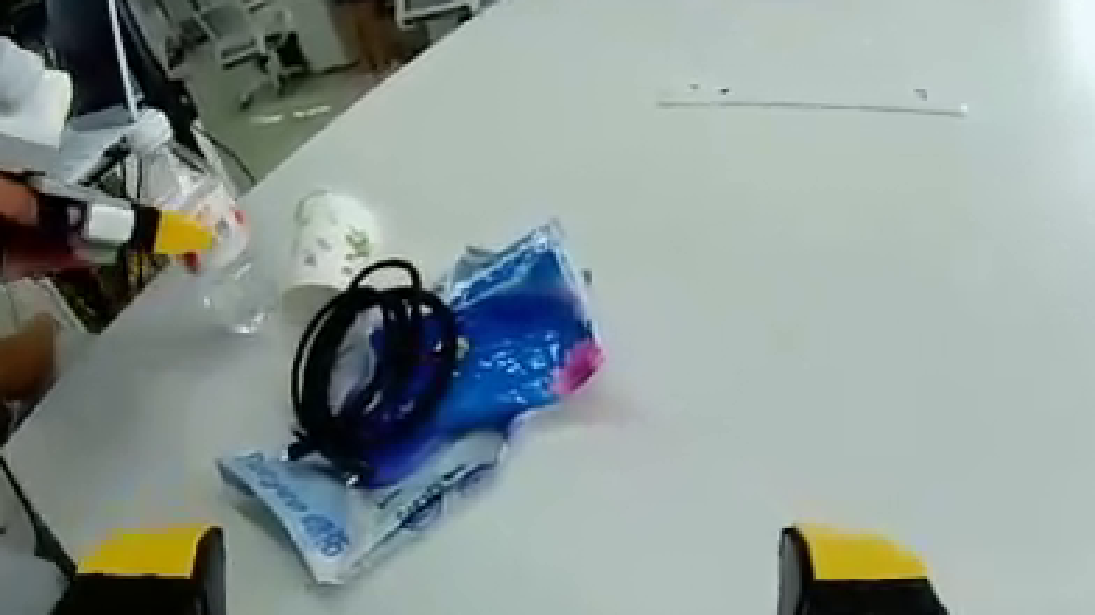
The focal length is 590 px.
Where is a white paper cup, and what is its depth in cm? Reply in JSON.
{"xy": [336, 239], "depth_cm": 38.2}
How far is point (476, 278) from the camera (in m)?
0.357
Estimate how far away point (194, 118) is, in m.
0.694
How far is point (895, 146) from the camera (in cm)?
37.3
